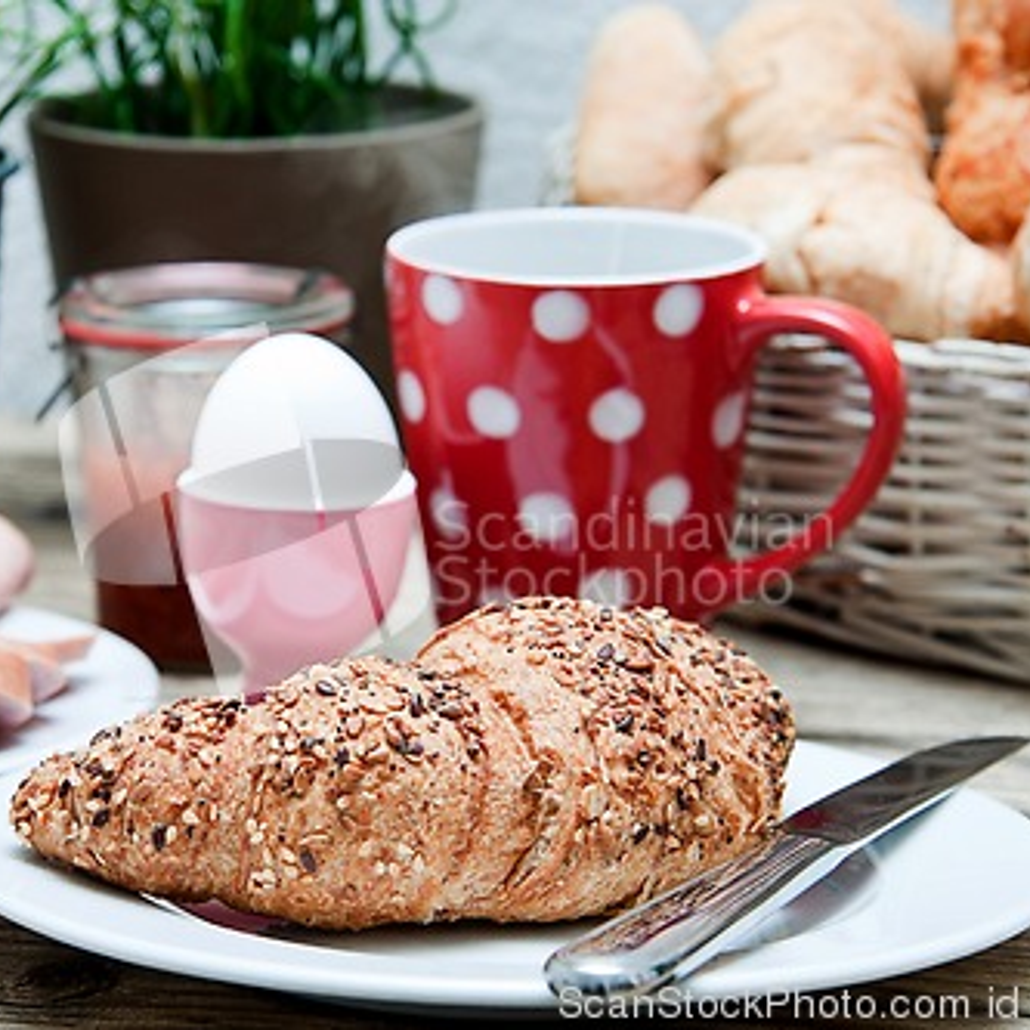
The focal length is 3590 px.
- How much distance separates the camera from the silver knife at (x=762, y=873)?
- 680 mm
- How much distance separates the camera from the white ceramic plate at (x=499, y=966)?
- 661 mm
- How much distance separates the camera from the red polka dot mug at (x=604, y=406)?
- 840 mm
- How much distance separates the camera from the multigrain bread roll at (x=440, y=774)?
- 668 mm
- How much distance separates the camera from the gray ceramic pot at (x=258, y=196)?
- 983 mm
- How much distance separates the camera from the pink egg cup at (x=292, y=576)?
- 809 mm
